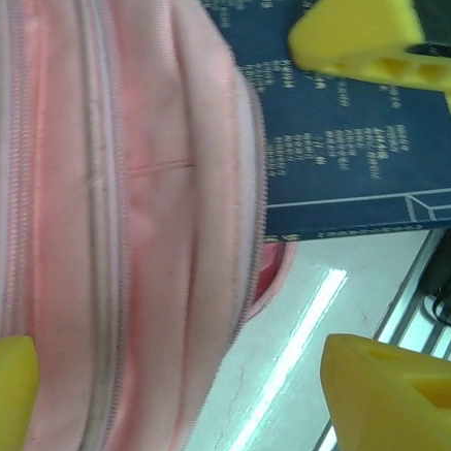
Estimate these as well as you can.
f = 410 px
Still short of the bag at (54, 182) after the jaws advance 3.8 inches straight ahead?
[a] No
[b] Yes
a
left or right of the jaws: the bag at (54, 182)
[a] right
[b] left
b
